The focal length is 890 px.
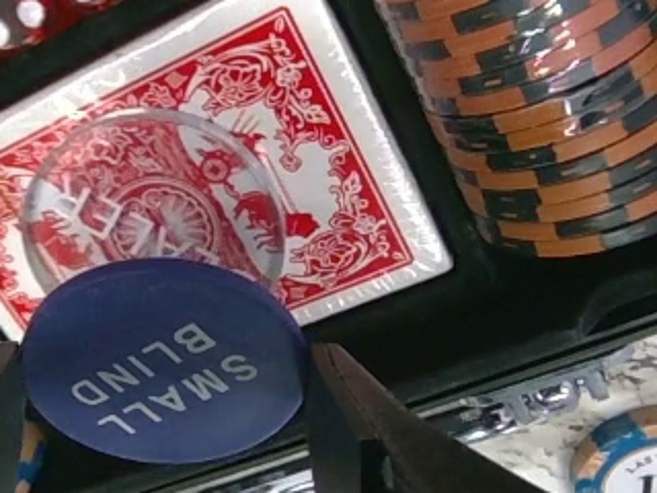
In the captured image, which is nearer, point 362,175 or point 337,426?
point 337,426

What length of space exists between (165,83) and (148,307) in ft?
0.138

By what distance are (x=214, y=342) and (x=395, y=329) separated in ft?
0.157

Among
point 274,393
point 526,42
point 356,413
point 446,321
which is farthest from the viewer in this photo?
point 446,321

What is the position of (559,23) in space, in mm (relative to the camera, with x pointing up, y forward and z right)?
(31, 129, 31)

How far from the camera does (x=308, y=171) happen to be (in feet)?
0.537

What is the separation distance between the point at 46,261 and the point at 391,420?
0.092 meters

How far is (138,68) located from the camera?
0.503ft

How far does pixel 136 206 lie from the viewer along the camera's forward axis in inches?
6.51

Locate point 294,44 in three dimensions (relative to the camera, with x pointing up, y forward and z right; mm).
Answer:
(34, 152, -6)

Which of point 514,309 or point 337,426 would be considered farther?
point 514,309

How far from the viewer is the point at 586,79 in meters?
0.133

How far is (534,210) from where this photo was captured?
0.478 ft

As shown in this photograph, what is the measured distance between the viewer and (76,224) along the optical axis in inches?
6.61

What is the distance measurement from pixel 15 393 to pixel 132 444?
3.1 cm

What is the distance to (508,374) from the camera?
0.168 meters

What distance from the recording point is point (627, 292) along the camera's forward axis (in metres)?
0.163

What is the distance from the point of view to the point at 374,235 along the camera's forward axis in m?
0.170

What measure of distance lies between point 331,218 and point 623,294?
0.052 m

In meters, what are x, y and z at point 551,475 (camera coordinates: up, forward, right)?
(-0.057, 0.232, 0.054)

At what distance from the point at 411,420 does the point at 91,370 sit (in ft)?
0.202

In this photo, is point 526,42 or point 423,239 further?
point 423,239

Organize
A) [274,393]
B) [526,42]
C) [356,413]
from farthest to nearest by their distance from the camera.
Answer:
[274,393], [526,42], [356,413]
